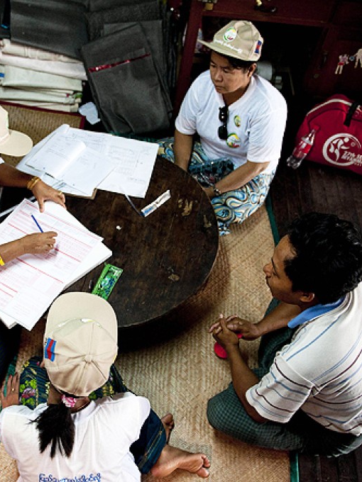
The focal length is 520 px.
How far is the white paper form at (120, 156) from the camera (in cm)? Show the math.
Endpoints: (67, 133), (157, 152)
Actual size ≈ 37.2 cm
Size in the image = sqrt((157 - 67)^2 + (152 - 133)^2) = 92 px
Distance from the camera = focal length * actual size / size in the image = 520 * 37.2 / 92 = 210.3 cm
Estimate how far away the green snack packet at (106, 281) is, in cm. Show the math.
Endpoints: (115, 265), (99, 297)
Actual size ≈ 11.7 cm
Size in the image = sqrt((115 - 99)^2 + (297 - 265)^2) = 36 px
Distance from the camera = focal length * actual size / size in the image = 520 * 11.7 / 36 = 169.0 cm
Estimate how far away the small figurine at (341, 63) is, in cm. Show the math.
Endpoints: (345, 53), (339, 74)
Actual size ≈ 11.5 cm
Size in the image = sqrt((345 - 339)^2 + (74 - 53)^2) = 22 px
Distance from the camera = focal length * actual size / size in the image = 520 * 11.5 / 22 = 271.8 cm
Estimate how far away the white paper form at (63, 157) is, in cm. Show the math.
Endpoints: (32, 147), (93, 195)
Actual size ≈ 30.4 cm
Size in the image = sqrt((93 - 32)^2 + (195 - 147)^2) = 78 px
Distance from the camera = focal length * actual size / size in the image = 520 * 30.4 / 78 = 202.7 cm
